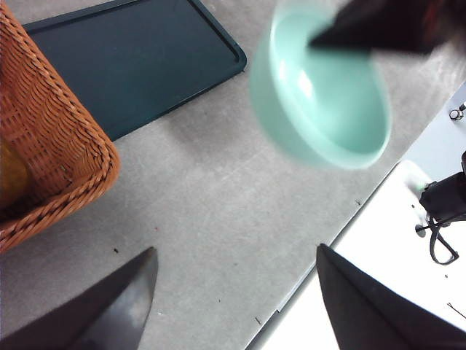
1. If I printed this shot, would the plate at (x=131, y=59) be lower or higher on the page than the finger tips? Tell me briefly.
In the shot, the plate at (x=131, y=59) appears higher than the finger tips.
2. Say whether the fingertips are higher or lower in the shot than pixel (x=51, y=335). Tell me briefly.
The fingertips are higher in the shot.
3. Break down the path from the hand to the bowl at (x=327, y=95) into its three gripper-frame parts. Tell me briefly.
Looks like 8.4cm right, 3.2cm up and 22.0cm forward.
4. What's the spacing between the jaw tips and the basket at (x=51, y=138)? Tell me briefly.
Around 26.5cm, I'd say.
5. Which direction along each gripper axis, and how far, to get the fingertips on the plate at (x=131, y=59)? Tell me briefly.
Shift 13.1cm left, 6.2cm up and 32.3cm forward.
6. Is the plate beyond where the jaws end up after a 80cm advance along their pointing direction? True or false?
false
